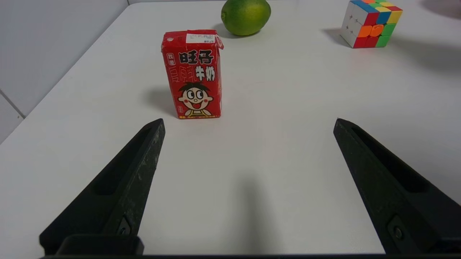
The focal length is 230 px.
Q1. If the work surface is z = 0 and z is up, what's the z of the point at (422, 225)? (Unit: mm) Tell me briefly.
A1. Its height is 104 mm.

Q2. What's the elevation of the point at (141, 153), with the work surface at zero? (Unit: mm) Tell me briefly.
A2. It's 100 mm up.

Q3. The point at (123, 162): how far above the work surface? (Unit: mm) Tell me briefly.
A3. It's 101 mm up.

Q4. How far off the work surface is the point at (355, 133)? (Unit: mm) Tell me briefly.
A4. It's 94 mm up.

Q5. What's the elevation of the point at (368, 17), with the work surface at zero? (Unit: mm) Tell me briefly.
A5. Its height is 49 mm.

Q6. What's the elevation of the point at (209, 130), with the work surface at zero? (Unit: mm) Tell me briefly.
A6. It's 0 mm up.

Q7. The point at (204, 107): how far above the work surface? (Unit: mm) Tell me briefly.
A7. It's 17 mm up.

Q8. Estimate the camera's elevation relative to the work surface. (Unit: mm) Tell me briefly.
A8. It's 171 mm up.

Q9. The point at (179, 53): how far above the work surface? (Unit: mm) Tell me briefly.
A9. Its height is 79 mm.

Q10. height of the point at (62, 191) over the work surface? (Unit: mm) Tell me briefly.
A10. It's 0 mm up.

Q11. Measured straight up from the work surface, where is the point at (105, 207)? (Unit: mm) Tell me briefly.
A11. It's 107 mm up.

